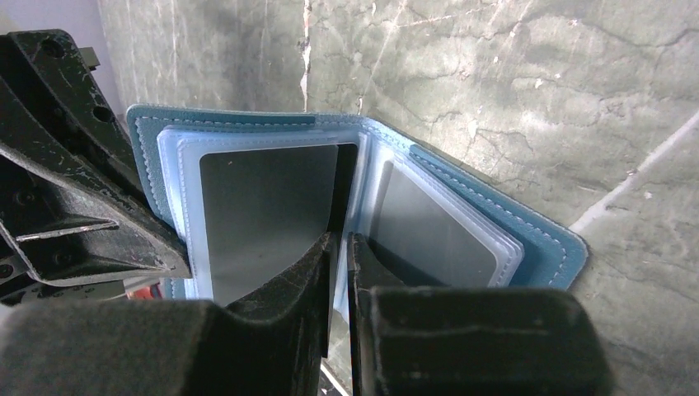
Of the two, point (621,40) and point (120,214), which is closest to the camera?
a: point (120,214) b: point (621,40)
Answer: b
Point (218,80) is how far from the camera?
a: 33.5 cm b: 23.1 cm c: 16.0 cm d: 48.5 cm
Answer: b
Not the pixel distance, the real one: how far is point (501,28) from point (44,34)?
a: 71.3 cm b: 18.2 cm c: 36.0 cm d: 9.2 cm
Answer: b
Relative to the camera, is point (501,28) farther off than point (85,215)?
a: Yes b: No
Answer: b
